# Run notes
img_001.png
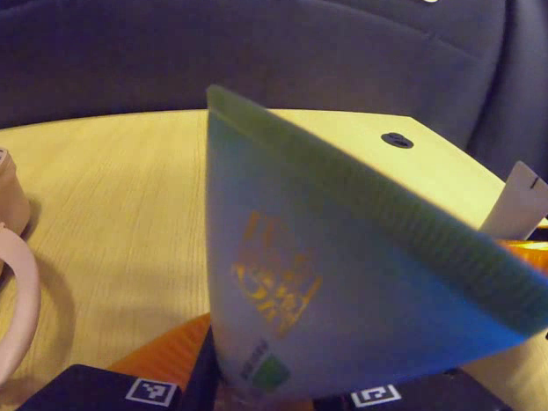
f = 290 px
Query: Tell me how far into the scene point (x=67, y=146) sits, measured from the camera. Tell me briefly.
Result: About 303 millimeters.
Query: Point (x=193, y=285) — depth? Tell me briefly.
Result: Roughly 181 millimeters.
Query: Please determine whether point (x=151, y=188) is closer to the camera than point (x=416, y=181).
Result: Yes.
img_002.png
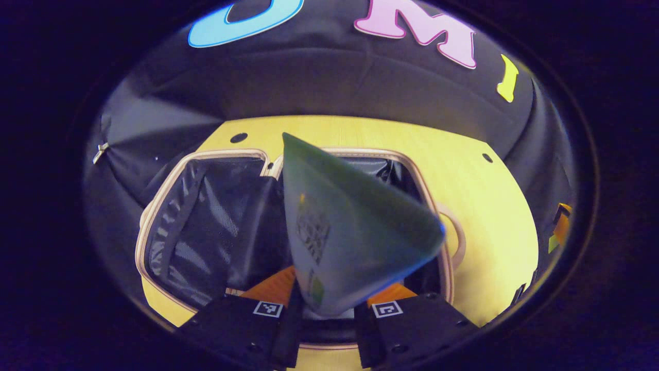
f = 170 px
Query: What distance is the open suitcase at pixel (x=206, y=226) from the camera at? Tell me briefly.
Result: Maybe 194 millimeters.
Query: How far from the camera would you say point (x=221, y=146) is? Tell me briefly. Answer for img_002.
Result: Roughly 398 millimeters from the viewpoint.
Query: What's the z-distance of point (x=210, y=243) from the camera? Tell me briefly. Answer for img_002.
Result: Looks like 178 millimeters.
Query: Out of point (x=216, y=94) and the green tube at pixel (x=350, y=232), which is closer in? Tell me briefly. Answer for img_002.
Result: It looks like the green tube at pixel (x=350, y=232) is nearer.
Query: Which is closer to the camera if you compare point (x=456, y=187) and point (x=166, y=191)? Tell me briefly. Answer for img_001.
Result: Point (x=166, y=191).
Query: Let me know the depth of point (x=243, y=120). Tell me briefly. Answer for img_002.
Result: Roughly 483 millimeters.
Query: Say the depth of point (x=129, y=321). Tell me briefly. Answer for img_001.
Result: I'd estimate 150 millimeters.
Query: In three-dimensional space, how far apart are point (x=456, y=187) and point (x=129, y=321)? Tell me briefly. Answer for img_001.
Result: Roughly 390 millimeters in a straight line.
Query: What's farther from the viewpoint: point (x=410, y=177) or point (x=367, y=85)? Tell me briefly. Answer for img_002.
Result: It's point (x=367, y=85).
